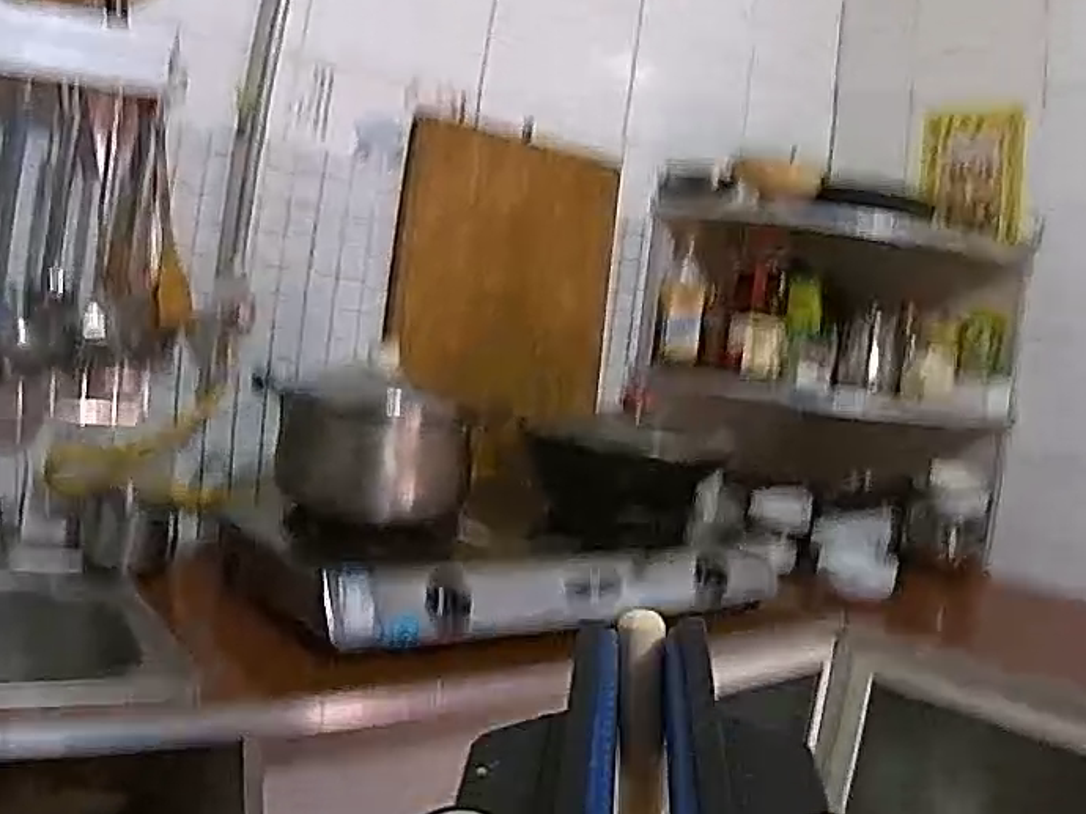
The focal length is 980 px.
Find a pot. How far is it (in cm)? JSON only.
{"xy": [372, 451], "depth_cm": 109.0}
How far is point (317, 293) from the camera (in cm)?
141.2
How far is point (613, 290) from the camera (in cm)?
180.2
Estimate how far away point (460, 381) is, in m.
1.580
